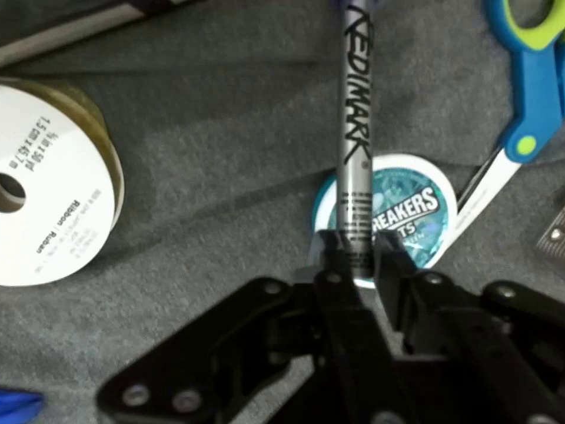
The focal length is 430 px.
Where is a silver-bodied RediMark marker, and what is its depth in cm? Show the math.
Location: (355, 152)
Edge pixels: (339, 138), (370, 138)
Apparent size = 370 - 339 = 31 px
Real size: about 1.2 cm
Distance = focal length * real size / apparent size = 430 * 1.2 / 31 = 16.6 cm
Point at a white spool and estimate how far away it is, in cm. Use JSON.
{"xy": [5, 246], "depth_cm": 21.2}
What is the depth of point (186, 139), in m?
0.221
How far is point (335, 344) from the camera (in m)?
0.091
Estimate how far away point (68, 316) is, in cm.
25.1
